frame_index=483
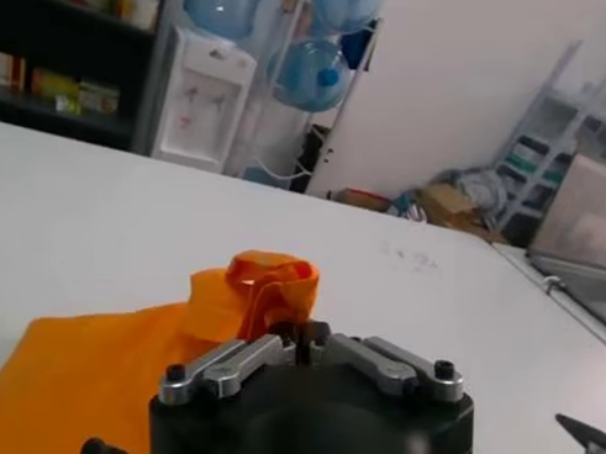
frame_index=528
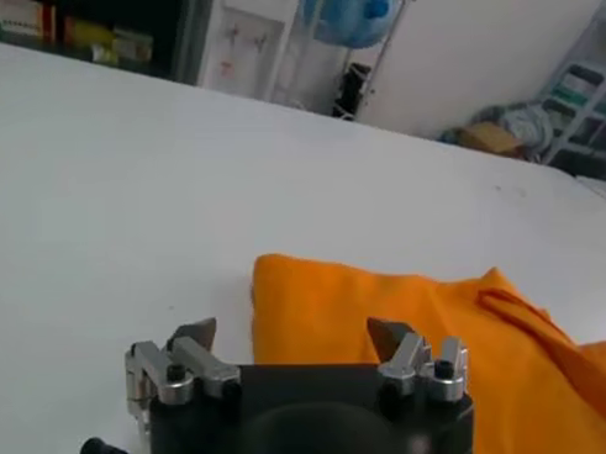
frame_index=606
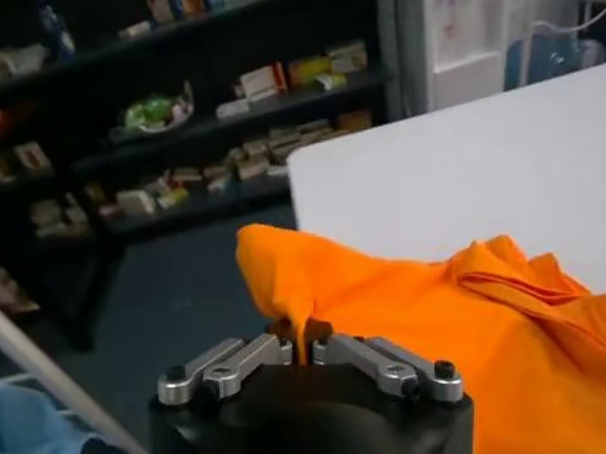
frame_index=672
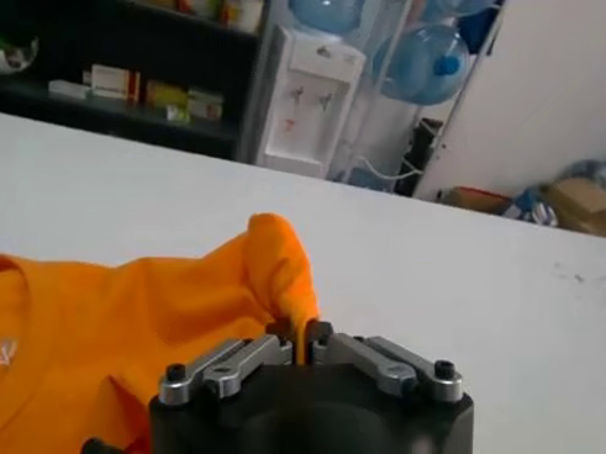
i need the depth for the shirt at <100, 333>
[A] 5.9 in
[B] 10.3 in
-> [B] 10.3 in
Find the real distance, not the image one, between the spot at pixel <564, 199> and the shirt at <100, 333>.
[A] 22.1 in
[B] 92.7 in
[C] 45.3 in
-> [B] 92.7 in
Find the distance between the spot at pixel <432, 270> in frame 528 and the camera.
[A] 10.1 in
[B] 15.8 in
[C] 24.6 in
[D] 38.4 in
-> [B] 15.8 in
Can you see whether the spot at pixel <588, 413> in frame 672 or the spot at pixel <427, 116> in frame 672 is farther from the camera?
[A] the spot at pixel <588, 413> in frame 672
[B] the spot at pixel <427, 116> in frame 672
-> [B] the spot at pixel <427, 116> in frame 672
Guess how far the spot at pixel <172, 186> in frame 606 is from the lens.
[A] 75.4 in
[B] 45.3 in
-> [A] 75.4 in
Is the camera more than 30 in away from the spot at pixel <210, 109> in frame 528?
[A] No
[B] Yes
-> [A] No
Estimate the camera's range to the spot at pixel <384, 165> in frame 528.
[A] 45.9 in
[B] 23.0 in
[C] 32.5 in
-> [B] 23.0 in
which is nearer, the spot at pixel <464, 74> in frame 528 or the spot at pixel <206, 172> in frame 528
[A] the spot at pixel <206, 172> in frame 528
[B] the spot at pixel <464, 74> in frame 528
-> [A] the spot at pixel <206, 172> in frame 528
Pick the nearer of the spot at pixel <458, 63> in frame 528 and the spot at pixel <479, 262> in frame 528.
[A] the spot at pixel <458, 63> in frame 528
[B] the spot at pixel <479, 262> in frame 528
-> [B] the spot at pixel <479, 262> in frame 528
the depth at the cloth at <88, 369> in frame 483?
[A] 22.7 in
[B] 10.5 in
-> [B] 10.5 in
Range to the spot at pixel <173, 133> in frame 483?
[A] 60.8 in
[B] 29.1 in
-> [A] 60.8 in
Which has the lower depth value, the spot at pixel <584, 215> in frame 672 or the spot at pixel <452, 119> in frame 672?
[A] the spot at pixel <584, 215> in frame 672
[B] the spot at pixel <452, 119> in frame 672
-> [B] the spot at pixel <452, 119> in frame 672
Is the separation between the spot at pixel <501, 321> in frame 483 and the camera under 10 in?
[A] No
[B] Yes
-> [A] No
